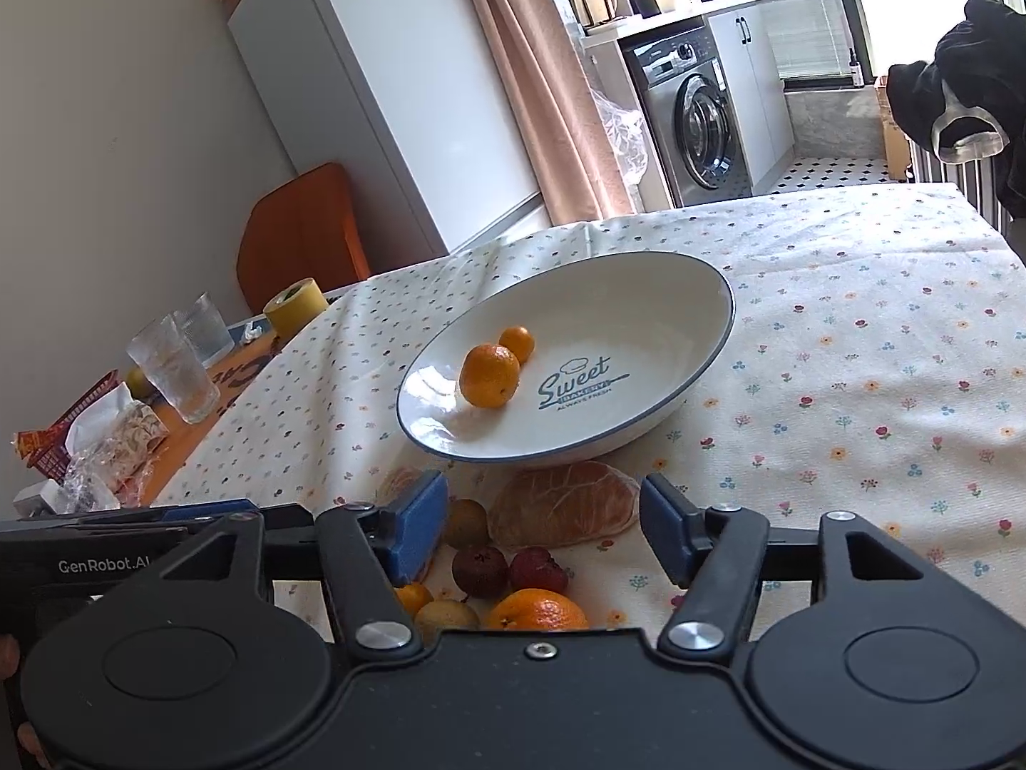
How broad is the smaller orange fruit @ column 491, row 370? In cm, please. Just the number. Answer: 3.6
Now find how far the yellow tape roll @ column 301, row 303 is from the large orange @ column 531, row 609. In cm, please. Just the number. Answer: 55.2
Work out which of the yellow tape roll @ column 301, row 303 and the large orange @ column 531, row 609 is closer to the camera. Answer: large orange
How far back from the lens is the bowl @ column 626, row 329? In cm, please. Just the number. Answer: 35.1
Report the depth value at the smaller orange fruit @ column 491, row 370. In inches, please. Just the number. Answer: 12.4
